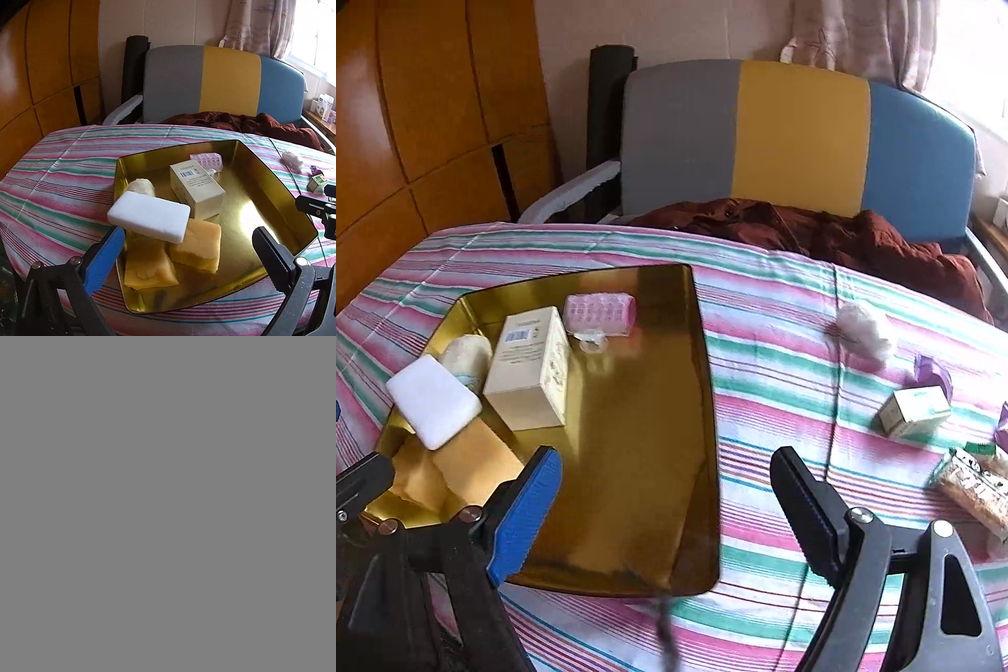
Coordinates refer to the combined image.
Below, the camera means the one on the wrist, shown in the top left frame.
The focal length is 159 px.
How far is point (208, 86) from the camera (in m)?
0.86
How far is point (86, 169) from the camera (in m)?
0.35
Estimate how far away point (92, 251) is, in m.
0.07
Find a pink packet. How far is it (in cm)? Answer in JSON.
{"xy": [207, 160], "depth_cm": 32.4}
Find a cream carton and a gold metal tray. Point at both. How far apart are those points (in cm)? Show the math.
Cream carton: pixel (197, 188), depth ≈ 23.7 cm
Gold metal tray: pixel (271, 186), depth ≈ 27.7 cm
Offset across the image ≈ 14.9 cm
Depth offset = 27.7 − 23.7 = 4.0 cm
Straight-line distance = √(offset across the image² + depth offset²) = √(14.9² + 4.0²) = 15.4 cm
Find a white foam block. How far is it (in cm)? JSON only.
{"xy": [150, 216], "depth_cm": 18.7}
